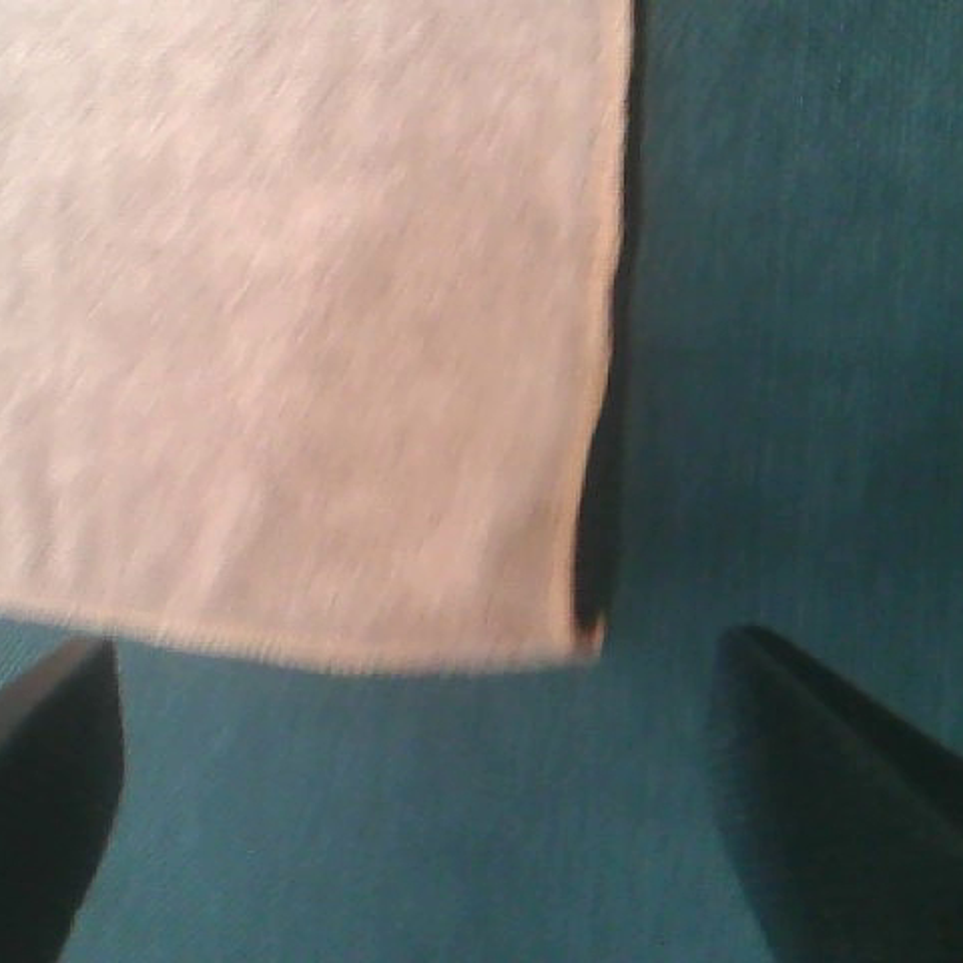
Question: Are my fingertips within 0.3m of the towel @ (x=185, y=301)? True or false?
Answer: true

